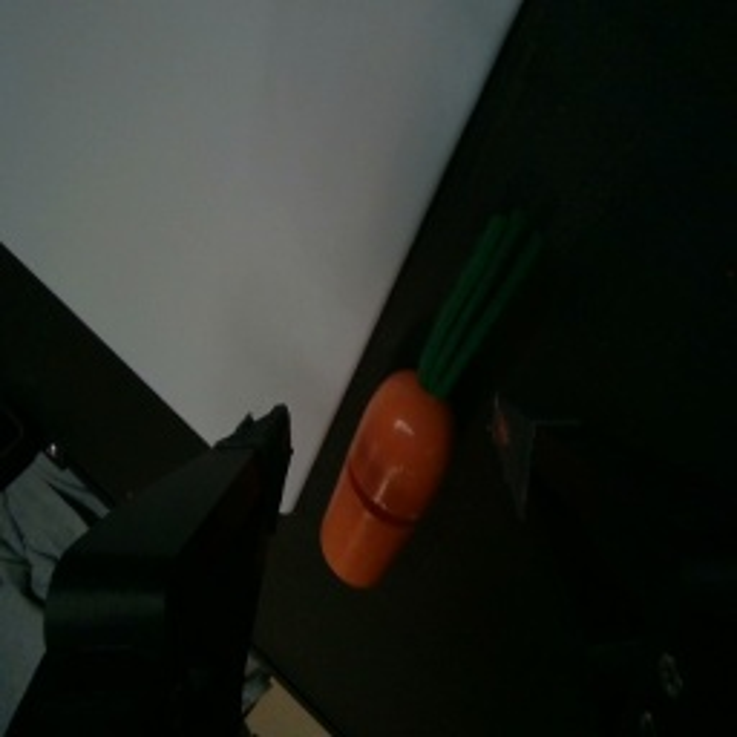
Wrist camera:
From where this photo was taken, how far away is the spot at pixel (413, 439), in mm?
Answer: 184
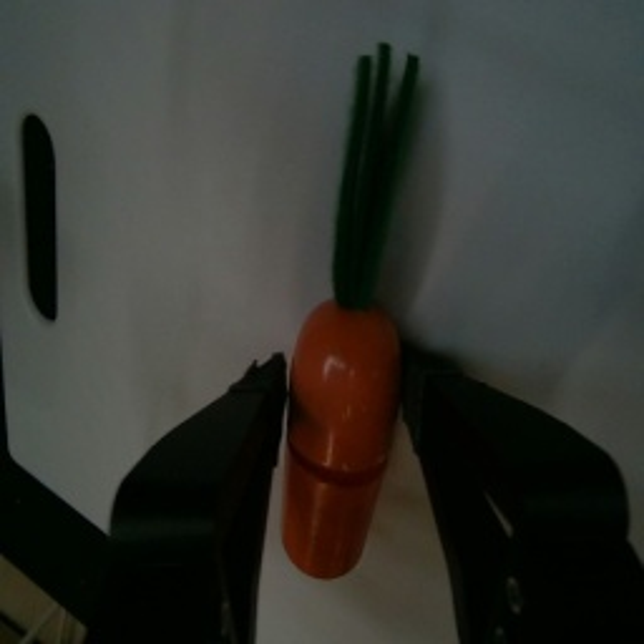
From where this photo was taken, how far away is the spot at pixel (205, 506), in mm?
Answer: 70
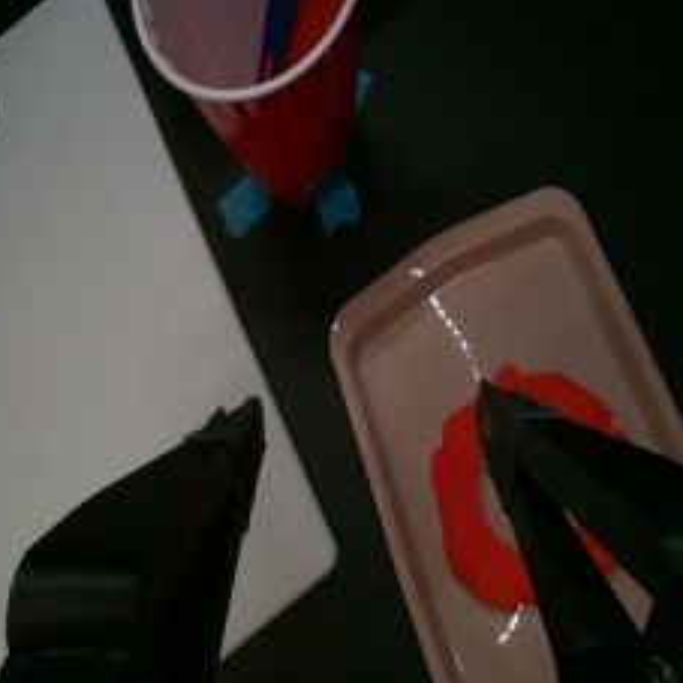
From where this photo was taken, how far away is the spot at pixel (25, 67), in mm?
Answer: 352
